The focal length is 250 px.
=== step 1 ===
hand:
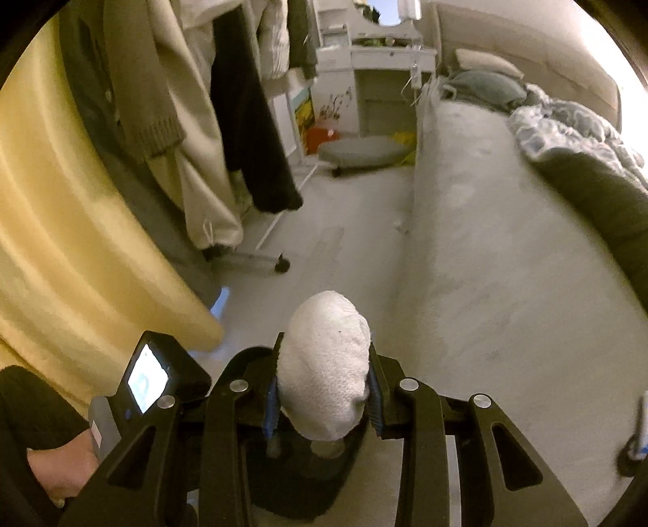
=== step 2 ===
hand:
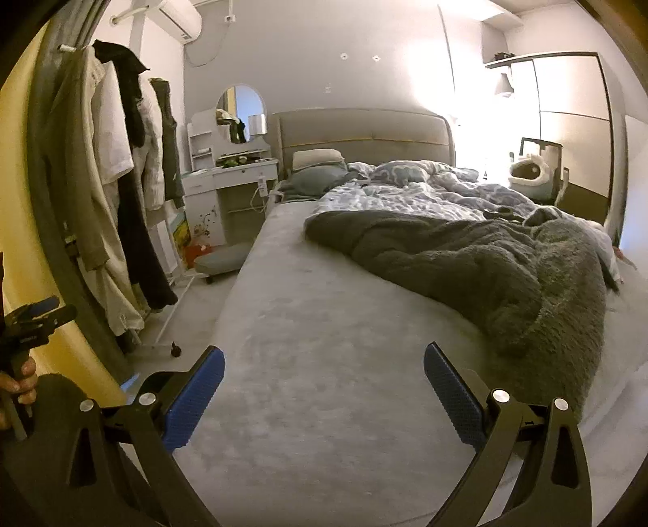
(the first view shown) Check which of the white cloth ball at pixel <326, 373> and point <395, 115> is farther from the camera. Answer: point <395, 115>
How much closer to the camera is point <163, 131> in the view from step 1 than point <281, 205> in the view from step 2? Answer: 39.1 inches
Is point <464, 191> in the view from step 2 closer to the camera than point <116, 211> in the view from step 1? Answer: no
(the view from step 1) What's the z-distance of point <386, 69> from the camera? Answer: 41.5 inches
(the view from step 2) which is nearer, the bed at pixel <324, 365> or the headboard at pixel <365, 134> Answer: the bed
